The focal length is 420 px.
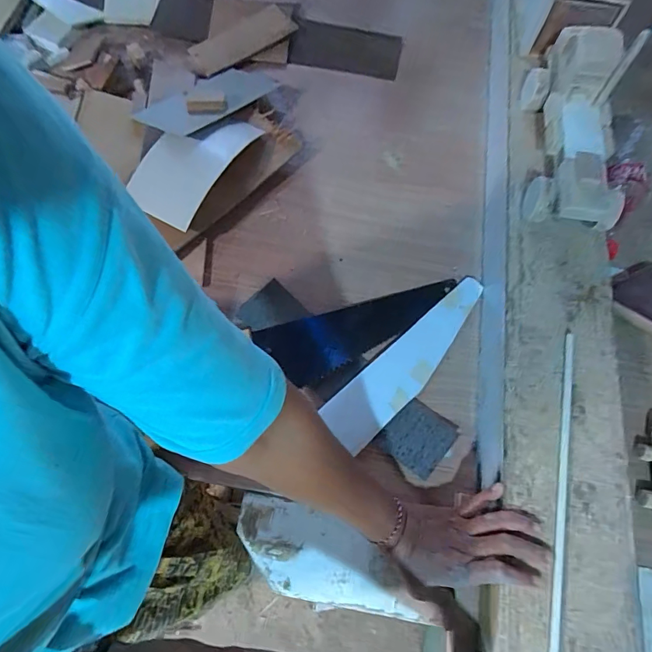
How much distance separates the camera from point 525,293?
483mm

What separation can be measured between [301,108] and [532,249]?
0.404m

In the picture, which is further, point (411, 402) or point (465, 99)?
point (465, 99)

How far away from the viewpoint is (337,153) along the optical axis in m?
0.641

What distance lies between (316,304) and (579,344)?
0.289 meters

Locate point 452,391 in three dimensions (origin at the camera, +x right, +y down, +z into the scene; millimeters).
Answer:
(148, 78, 496)

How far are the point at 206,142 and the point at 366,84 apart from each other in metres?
0.296

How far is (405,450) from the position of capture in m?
0.454

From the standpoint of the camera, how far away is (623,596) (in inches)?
14.09

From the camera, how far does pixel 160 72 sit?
2.220ft

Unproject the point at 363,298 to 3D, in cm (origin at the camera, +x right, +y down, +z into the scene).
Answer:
(4.7, -3.3, 53.7)

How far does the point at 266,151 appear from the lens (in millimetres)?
598

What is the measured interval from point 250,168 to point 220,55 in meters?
0.238

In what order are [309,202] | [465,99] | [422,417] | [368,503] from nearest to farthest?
[368,503], [422,417], [309,202], [465,99]

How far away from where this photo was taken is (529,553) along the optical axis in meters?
0.357

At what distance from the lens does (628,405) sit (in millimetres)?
501

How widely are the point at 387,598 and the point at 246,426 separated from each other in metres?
0.282

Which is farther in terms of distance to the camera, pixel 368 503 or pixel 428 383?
pixel 428 383

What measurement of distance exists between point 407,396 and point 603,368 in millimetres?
199

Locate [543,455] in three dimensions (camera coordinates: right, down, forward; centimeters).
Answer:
(20.7, 12.4, 40.0)

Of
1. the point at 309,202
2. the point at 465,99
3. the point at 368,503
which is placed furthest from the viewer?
the point at 465,99

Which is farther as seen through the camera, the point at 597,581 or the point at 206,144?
the point at 206,144

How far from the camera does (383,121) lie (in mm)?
679
